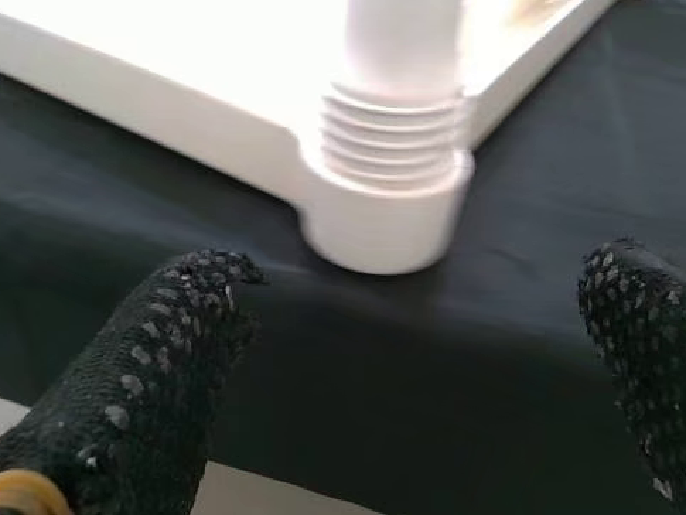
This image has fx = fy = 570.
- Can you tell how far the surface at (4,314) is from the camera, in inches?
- The distance between the lens and the surface at (4,314) is 9.0 in.
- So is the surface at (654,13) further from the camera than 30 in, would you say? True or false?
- false
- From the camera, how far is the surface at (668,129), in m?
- In camera coordinates, the surface at (668,129) has a depth of 0.290 m.
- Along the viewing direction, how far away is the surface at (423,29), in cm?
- The camera sees the surface at (423,29) at a depth of 15.2 cm.
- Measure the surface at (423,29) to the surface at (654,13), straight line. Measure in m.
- Taking depth into account, the surface at (423,29) and the surface at (654,13) are 0.408 m apart.
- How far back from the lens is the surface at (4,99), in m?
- In this image, the depth of the surface at (4,99) is roughly 0.256 m.
